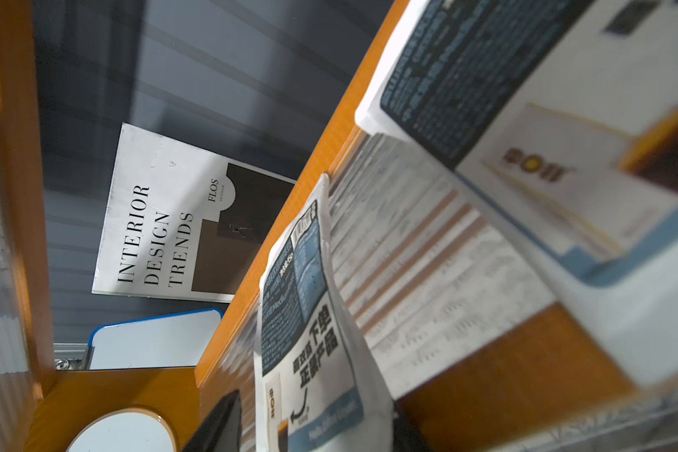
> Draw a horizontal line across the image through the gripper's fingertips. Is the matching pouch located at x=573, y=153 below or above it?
above
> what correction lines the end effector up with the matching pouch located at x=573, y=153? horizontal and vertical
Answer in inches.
right by 2.3 inches; up by 3.0 inches
